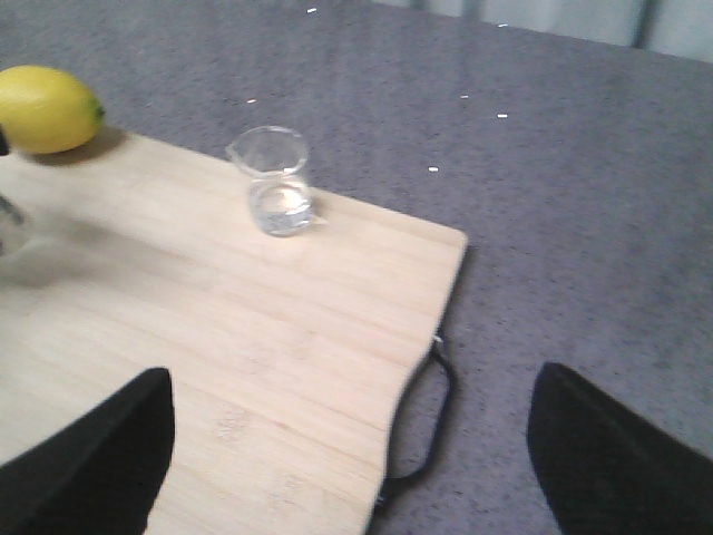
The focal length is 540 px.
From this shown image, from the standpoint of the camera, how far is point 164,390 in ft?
0.345

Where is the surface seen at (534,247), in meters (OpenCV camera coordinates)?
(0.127, -0.006, 0.401)

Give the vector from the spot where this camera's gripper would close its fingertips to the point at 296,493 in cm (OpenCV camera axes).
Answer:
(-3.3, 8.7, 15.7)

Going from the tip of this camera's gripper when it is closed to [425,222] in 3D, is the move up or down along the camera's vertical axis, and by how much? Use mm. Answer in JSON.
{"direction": "up", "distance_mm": 56}

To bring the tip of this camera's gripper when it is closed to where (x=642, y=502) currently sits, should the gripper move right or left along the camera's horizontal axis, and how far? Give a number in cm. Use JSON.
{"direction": "right", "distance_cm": 3.9}

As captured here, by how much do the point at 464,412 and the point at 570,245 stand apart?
0.523 feet

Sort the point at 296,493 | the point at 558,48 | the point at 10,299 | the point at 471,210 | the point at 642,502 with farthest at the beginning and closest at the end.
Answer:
the point at 558,48 → the point at 471,210 → the point at 10,299 → the point at 296,493 → the point at 642,502

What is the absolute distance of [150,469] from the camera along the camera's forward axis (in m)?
0.100

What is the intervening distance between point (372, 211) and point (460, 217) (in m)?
0.071

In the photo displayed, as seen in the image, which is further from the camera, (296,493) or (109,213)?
(109,213)

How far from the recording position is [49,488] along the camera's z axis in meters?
0.071

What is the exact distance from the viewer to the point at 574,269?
0.389 m

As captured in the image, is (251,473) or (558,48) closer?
(251,473)

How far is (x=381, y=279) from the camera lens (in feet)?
1.179

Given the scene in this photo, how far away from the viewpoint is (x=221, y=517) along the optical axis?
10.52 inches

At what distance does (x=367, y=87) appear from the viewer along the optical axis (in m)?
0.528

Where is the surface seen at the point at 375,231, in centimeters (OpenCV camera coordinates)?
(1.1, -1.7, 38.6)

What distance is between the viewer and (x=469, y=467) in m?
0.301

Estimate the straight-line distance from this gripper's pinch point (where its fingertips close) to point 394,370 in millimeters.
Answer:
204

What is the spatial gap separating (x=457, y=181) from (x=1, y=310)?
0.333 m

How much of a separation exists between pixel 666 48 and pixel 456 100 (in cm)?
25.0

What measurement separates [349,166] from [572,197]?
18.1 cm

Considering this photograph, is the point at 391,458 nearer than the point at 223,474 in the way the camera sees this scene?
No

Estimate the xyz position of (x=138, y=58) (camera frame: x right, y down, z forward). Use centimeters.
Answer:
(-22.4, -19.9, 55.5)

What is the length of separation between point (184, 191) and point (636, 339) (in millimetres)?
331

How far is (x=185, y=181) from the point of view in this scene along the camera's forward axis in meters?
0.416

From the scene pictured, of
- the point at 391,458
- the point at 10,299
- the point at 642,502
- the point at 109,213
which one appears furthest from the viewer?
the point at 109,213
